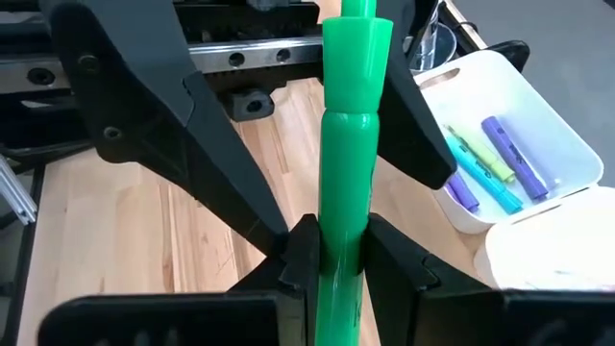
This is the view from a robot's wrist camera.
Between the surface at column 232, row 243 and the green marker located at column 346, row 144, which is nearer the lens? Answer: green marker located at column 346, row 144
From where the camera stands, is the surface at column 80, row 320 or the surface at column 510, row 100 closer? Answer: surface at column 80, row 320
Which sits closer to the camera, the surface at column 276, row 113 or the surface at column 141, row 100, in this frame? Answer: surface at column 141, row 100
What's the depth to the surface at column 233, row 73? (in cm) Just the number. Answer: 12.7
At what distance from the camera does the surface at column 388, row 259 appear? (in cm) Just the number. Answer: 7.4
Q: distance between the green marker located at column 346, row 144 and the surface at column 233, row 73? (in cm) Just the number. Answer: 7.0
